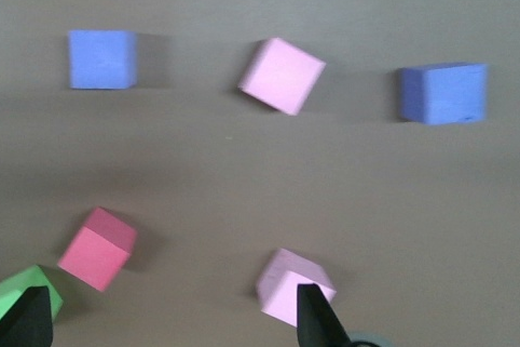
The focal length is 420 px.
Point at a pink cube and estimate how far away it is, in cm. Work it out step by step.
Location: (99, 249)
Opposite edges: (80, 279), (119, 221)
Span in pixels = sqrt((119 - 80)^2 + (279 - 221)^2) = 70 px
Actual span: about 7.9 cm
Depth = focal length * actual span / span in pixels = 420 * 7.9 / 70 = 47.4 cm
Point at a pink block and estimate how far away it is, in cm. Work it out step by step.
Location: (282, 76)
Opposite edges: (254, 60), (310, 90)
Span in pixels = sqrt((310 - 254)^2 + (90 - 60)^2) = 64 px
Actual span: about 6.6 cm
Depth = focal length * actual span / span in pixels = 420 * 6.6 / 64 = 43.3 cm
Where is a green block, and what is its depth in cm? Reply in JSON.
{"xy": [7, 292], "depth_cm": 49.5}
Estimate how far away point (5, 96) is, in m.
0.494
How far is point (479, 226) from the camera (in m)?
0.525
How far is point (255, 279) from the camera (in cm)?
54.1
